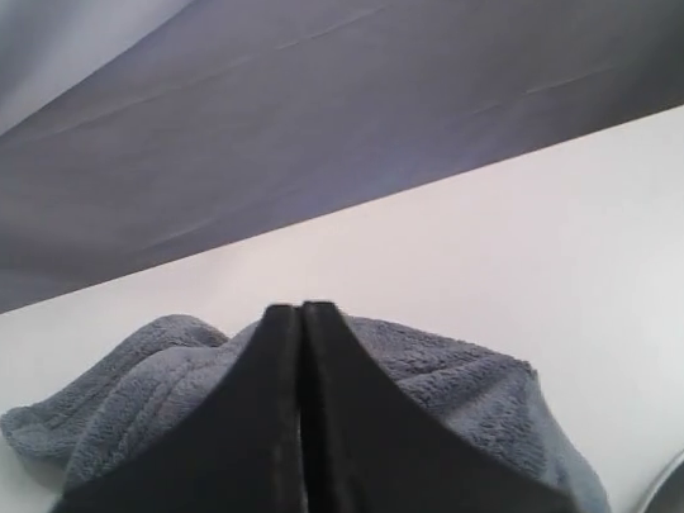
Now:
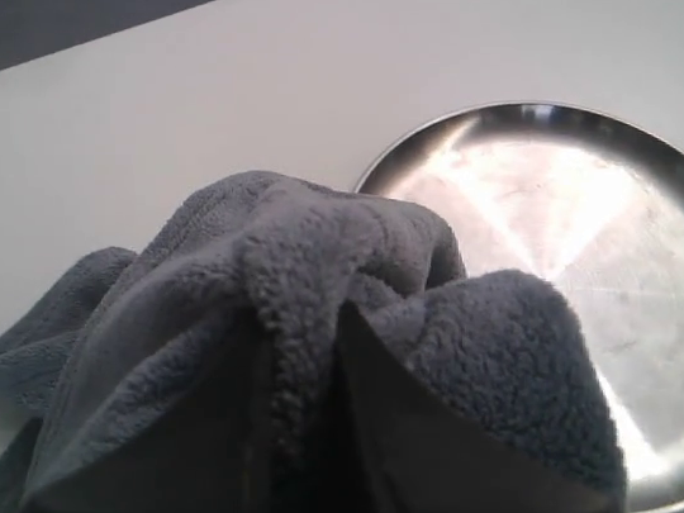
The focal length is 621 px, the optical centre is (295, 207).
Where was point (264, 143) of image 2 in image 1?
hidden
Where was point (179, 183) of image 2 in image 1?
hidden
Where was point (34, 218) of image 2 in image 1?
hidden
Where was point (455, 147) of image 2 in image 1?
out of view
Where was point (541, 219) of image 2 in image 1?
out of view
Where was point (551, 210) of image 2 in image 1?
out of view
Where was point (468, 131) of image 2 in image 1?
out of view
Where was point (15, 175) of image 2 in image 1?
hidden
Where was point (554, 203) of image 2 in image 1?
out of view
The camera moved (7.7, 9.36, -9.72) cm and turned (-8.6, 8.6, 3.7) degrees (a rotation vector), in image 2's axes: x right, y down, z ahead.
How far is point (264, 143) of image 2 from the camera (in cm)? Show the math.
Match in image 1: hidden, so can't triangulate
Estimated depth ≈ 47.1 cm
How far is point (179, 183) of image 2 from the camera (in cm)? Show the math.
Match in image 1: hidden, so can't triangulate
Estimated depth ≈ 45.8 cm
